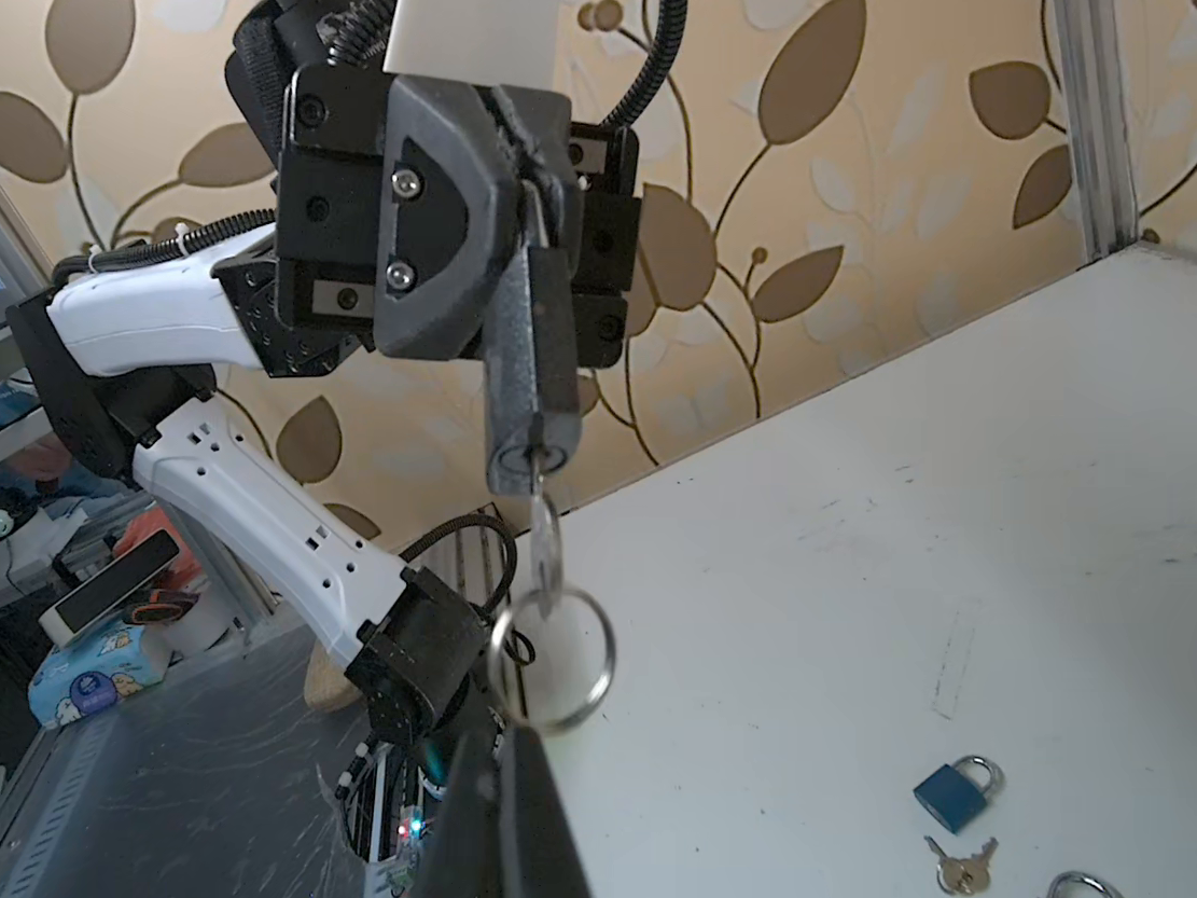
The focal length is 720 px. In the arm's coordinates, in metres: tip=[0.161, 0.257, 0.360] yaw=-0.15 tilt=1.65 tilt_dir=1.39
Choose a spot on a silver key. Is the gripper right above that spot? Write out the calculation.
Silver key: at (962, 873)
Spot straight below the gripper: below the image
Gap right in the image ~ 0.107 m
Gap up in the image ~ 0.177 m
Image right, in the arm's axes = (cos(yaw), sin(yaw)) = (cos(-0.15), sin(-0.15)) = (0.989, -0.149)
Image up, in the arm's axes = (-sin(yaw), cos(yaw)) = (0.149, 0.989)
Move = gap right * image right + gap up * image up = 0.107 * (0.989, -0.149) + 0.177 * (0.149, 0.989) = (0.132, 0.159) m
New position = tip + move = (0.161, 0.257) + (0.132, 0.159) = (0.293, 0.416) m
Distance to move = sqrt(0.132**2 + 0.159**2) = 0.207 m
Lined up (within 0.02 m)? 0.207 >= 0.02, so no
